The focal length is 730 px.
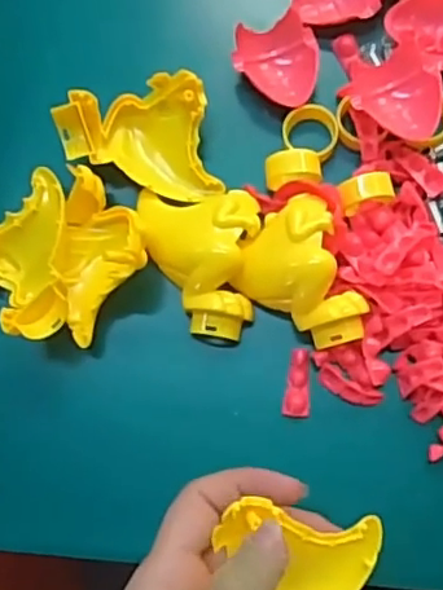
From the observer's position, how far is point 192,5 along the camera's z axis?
2.331ft

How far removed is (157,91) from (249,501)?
194 mm

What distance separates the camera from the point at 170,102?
0.35 meters

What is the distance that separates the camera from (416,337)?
31.6 centimetres

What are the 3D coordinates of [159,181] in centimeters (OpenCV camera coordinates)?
(-2.9, -5.3, 34.7)

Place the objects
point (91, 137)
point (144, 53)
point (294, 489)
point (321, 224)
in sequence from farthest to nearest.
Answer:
point (144, 53), point (91, 137), point (321, 224), point (294, 489)

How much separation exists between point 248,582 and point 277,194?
0.18 m

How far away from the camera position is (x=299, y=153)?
33.2cm

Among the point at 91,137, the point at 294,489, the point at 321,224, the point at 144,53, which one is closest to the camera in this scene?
the point at 294,489

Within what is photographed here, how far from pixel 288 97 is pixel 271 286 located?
9.0 cm

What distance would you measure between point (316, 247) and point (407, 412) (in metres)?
0.08

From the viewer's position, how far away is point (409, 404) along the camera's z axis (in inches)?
12.58

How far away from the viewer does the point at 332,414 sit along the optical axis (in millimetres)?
325

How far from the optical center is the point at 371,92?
33.2 cm

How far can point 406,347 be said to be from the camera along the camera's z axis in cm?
32.1

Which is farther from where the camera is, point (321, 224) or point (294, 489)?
point (321, 224)

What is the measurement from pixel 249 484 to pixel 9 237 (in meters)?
0.16

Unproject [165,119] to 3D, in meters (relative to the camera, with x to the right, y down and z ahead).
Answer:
(-0.026, -0.082, 0.351)

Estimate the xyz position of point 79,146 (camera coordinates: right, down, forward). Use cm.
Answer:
(-6.5, -6.8, 34.1)

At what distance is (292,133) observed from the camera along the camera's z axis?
35.5 centimetres

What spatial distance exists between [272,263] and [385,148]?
0.08 meters

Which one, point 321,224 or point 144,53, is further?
point 144,53
